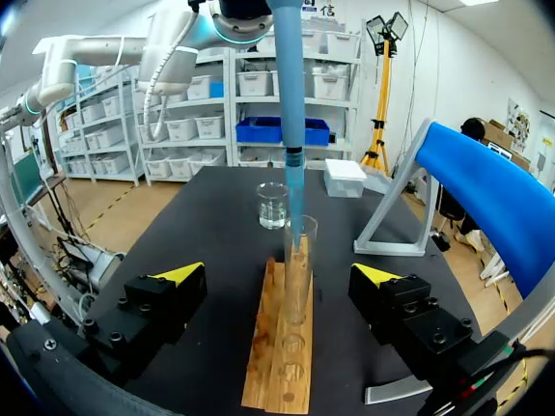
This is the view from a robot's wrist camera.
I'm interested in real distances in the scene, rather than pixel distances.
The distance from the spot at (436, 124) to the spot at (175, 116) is 2.7 meters.
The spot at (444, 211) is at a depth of 1.2 meters.
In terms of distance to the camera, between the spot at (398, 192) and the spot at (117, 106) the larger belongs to the spot at (117, 106).
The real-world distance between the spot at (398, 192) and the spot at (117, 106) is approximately 2.8 meters.
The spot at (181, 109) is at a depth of 2.1 meters.
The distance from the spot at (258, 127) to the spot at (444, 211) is 1.7 meters.
